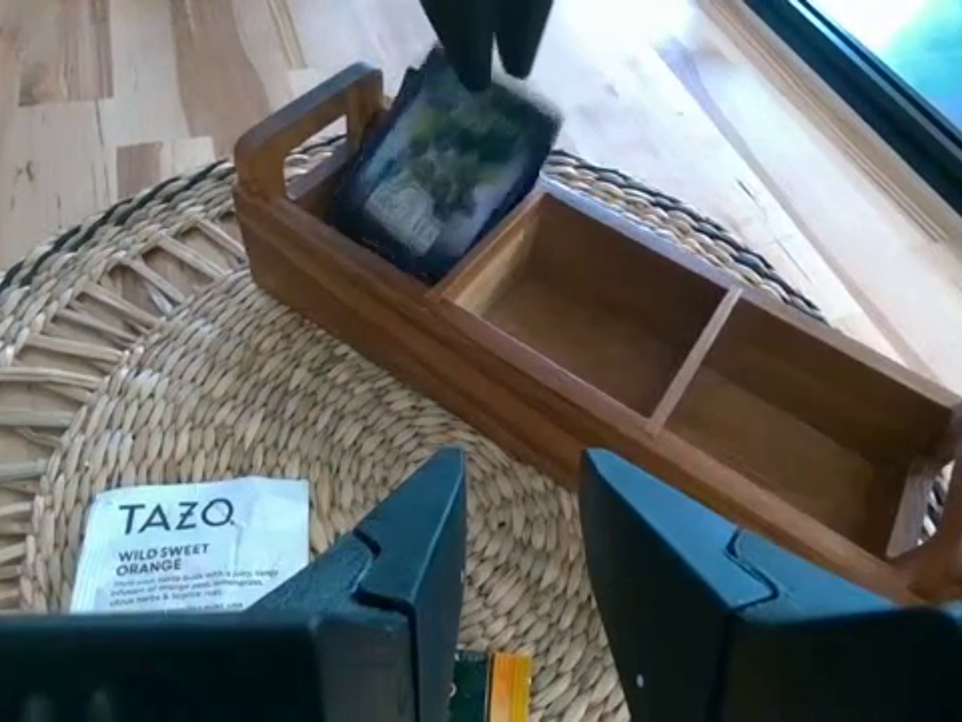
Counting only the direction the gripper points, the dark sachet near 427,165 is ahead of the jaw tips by 14.6 cm.
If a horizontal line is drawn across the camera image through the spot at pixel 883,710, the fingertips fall above it.
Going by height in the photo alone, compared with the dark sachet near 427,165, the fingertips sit lower.
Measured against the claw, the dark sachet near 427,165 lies left.
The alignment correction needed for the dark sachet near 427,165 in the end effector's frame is 2.7 cm left and 4.0 cm up.
